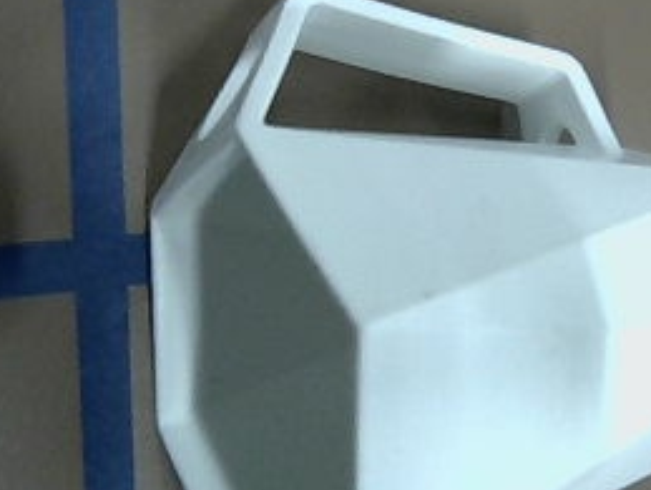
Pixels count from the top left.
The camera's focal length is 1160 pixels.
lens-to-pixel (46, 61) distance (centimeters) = 21
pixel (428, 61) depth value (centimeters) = 24
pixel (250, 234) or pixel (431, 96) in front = pixel (250, 234)
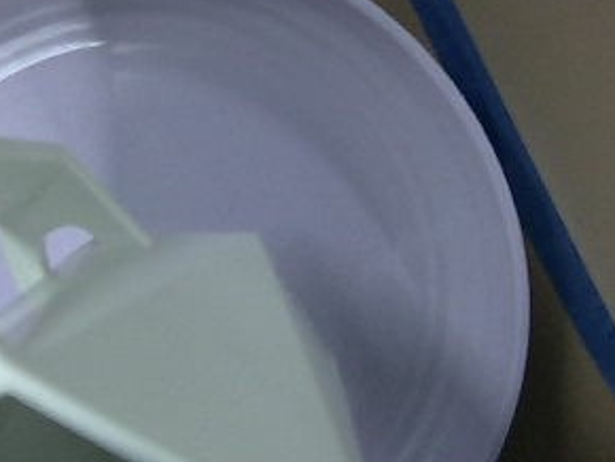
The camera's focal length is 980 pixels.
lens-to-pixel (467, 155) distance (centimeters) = 24
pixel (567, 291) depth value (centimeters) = 27
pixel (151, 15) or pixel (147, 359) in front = pixel (147, 359)
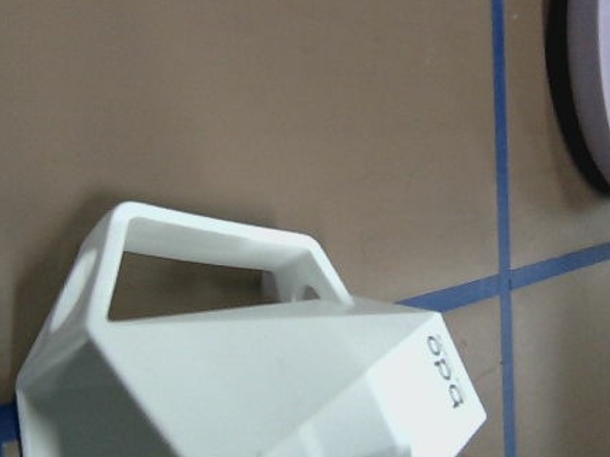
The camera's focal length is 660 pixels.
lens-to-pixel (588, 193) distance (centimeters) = 37
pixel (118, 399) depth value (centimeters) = 17
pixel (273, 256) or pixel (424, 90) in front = pixel (273, 256)
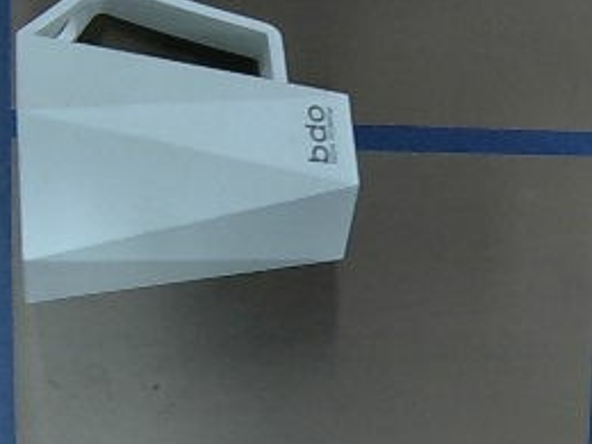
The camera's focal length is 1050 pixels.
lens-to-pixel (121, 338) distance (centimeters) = 40
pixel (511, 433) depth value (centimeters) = 43
